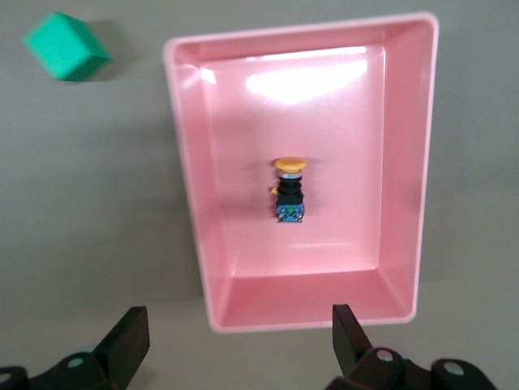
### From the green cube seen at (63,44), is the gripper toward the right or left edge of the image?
Right.

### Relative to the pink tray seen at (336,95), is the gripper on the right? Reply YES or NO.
NO.

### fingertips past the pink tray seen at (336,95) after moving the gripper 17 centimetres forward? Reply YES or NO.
NO.

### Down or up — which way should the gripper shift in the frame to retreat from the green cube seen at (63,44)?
Down.

